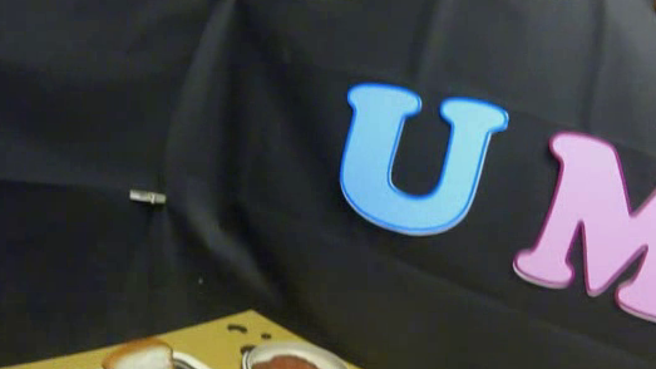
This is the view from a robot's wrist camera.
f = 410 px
Operator: If I'm looking through this camera, how far away is pixel [85, 94]?
Robot: 0.827m.
Operator: Is pixel [447, 74] nearer the camera than pixel [615, 94], or is it the reverse?
Robot: Pixel [615, 94].
Operator: How far does pixel [325, 267] lie from the point of view of this shot?
Robot: 0.853m.
Operator: Please determine how far apart pixel [600, 181] and pixel [615, 94] are.
Robot: 0.185m.
Operator: How far off is pixel [464, 187] from whoever took this picture?
Robot: 0.714m.
Operator: Next, the distance between pixel [325, 267] and pixel [464, 187].
Robot: 0.349m.
Operator: Estimate the real-world distance between pixel [85, 94] and pixel [447, 74].
Robot: 0.790m.
Operator: What's the depth of pixel [636, 176] in this frame?
Robot: 0.555m.
